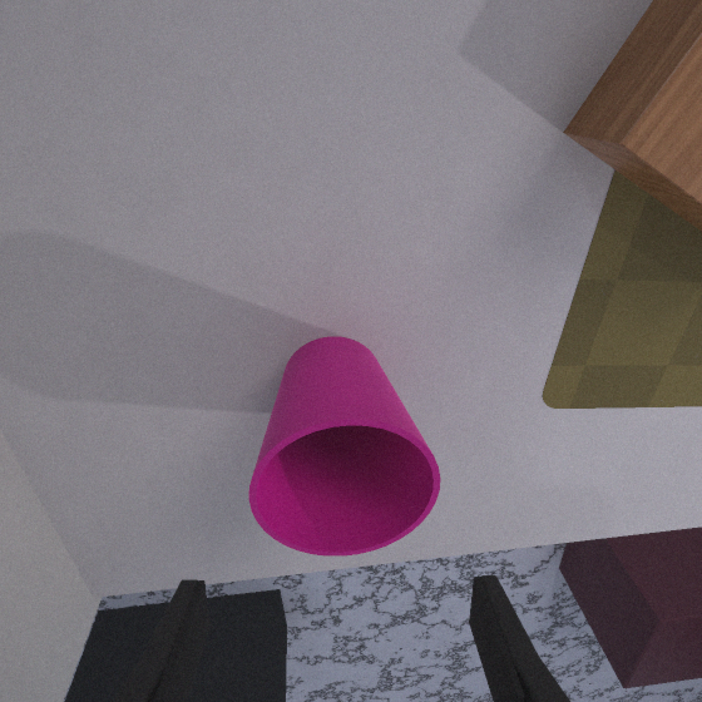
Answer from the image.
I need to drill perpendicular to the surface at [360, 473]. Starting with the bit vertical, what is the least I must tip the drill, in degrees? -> 82
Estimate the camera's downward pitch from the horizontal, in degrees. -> 59
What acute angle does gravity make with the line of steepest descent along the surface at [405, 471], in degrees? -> 8
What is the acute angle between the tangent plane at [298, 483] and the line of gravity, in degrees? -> 8
